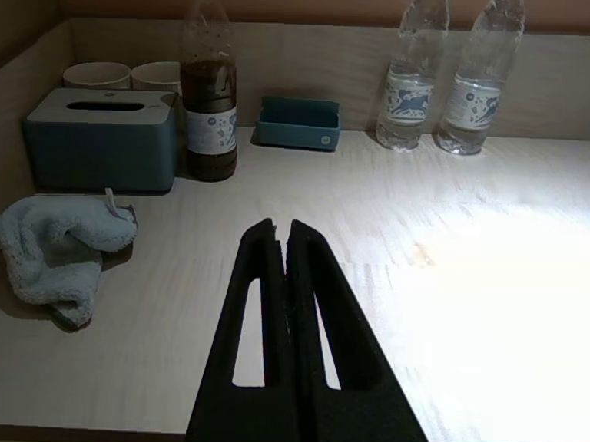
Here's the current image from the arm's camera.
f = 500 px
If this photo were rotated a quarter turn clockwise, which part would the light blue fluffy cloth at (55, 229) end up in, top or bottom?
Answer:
top
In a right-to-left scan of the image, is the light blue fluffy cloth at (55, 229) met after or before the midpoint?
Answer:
after
